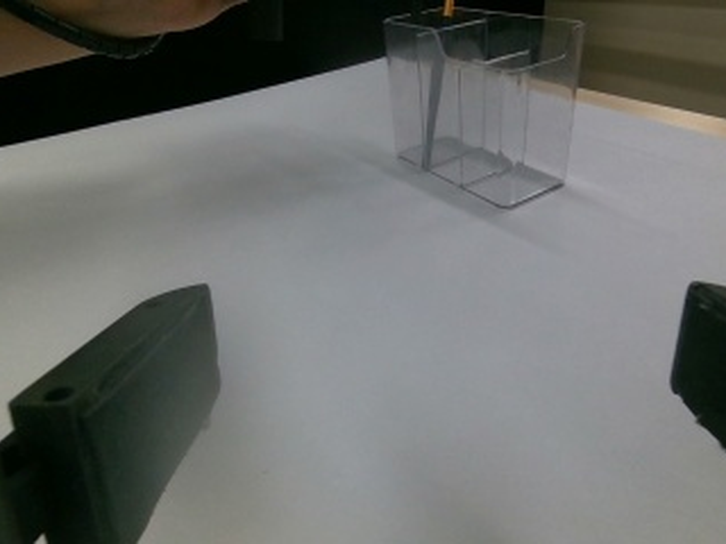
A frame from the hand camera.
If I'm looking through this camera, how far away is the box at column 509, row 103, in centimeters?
Approximately 27.1 centimeters.
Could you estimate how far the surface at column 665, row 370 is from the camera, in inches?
Depth: 7.4 inches.
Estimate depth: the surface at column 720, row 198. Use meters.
The surface at column 720, row 198 sits about 0.286 meters away.
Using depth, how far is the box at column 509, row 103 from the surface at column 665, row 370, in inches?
Just about 6.4 inches.
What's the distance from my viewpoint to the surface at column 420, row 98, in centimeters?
About 33.5 centimeters from the camera.
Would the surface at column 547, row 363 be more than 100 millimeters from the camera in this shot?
Yes.
